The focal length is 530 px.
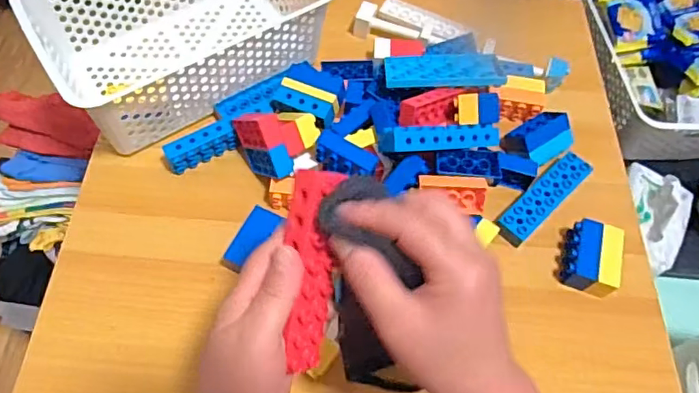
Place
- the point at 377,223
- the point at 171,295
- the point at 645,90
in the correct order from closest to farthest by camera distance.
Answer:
the point at 377,223, the point at 171,295, the point at 645,90

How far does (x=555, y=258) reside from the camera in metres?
0.57

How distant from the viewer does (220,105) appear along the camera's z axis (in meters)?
0.59

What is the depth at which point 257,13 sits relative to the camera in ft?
2.28

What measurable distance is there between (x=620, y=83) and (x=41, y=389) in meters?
0.83

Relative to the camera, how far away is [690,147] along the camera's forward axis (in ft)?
2.78

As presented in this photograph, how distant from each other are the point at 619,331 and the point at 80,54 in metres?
0.67

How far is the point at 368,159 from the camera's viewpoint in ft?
1.73

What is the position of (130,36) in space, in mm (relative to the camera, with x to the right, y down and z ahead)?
(-286, -207, 650)

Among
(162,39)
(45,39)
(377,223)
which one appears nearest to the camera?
(377,223)

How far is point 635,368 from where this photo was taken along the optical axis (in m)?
0.52

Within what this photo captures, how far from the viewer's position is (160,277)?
1.647 feet

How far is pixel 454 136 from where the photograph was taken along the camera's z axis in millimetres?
543

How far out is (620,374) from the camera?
52.0 centimetres

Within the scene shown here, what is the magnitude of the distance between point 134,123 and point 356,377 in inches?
13.45

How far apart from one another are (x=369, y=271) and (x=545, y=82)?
437 millimetres

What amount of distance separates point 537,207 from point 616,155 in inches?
5.93

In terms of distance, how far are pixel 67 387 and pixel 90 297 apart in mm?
84

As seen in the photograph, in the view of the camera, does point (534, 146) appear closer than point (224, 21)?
Yes

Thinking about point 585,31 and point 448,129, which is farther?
point 585,31

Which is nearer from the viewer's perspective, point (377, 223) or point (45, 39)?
point (377, 223)

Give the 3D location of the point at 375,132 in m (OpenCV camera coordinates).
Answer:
(0.025, -0.070, 0.576)

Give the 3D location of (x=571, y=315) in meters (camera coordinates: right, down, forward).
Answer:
(0.214, 0.117, 0.544)
